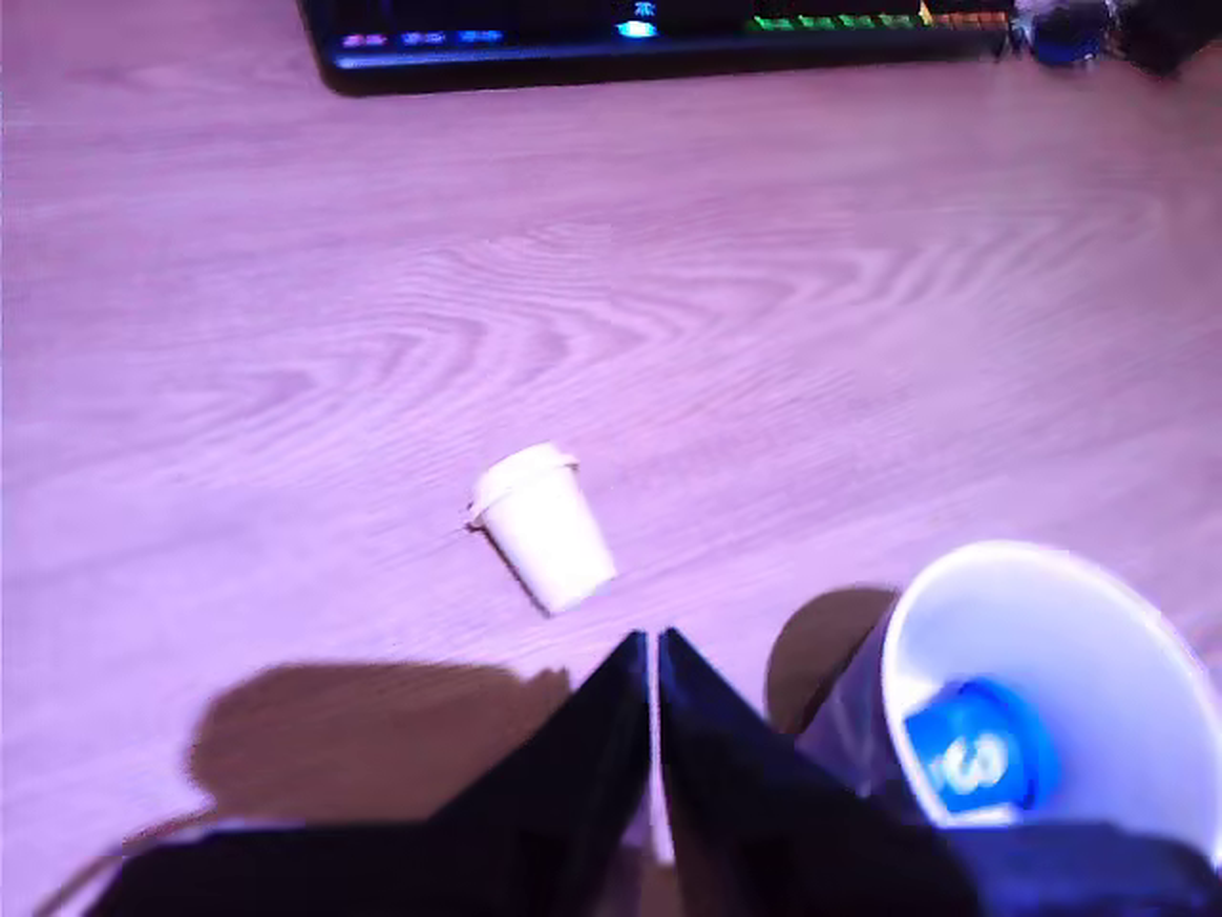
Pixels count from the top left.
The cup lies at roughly 22.6 cm from the camera.
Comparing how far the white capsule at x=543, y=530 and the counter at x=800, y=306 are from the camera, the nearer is the white capsule.
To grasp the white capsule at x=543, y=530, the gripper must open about 3.0 cm.
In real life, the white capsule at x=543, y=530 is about 4.8 cm long.
